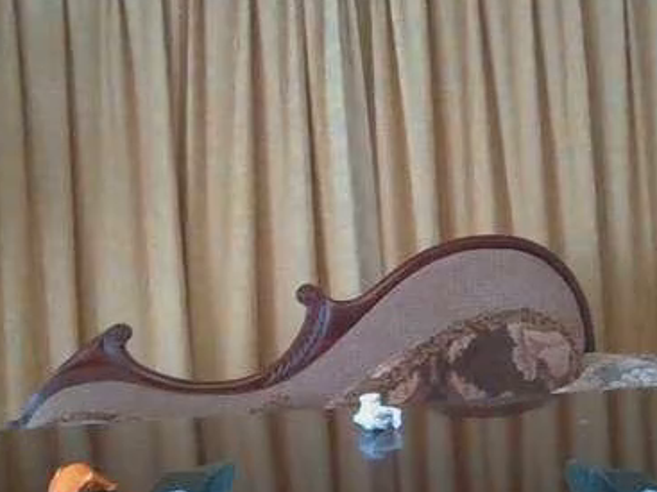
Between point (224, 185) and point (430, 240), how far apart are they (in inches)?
30.60

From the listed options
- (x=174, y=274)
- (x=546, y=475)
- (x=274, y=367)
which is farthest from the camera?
(x=174, y=274)

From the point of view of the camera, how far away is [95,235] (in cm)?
261.7

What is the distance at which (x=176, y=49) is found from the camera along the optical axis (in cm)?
263.6

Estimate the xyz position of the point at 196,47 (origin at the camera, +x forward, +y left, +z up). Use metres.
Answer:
(2.652, 0.477, 0.717)

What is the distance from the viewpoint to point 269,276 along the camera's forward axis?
101.80 inches

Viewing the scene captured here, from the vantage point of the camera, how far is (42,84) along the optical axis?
8.696 ft

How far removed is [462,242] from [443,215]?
1.854 feet

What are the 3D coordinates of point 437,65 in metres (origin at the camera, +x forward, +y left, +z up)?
(2.629, -0.405, 0.662)

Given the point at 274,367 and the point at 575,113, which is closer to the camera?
the point at 274,367

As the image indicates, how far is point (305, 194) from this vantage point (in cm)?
256.6

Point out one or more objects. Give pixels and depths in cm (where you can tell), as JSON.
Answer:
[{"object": "orange scrap", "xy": [77, 485], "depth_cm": 51.2}, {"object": "white scrap", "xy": [376, 412]}]

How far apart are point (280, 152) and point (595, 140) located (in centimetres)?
115.7

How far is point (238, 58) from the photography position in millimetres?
2634

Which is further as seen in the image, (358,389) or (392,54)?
(392,54)

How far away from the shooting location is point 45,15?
2.67 m

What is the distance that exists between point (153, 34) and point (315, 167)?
75.4cm

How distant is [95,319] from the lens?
2.60 metres
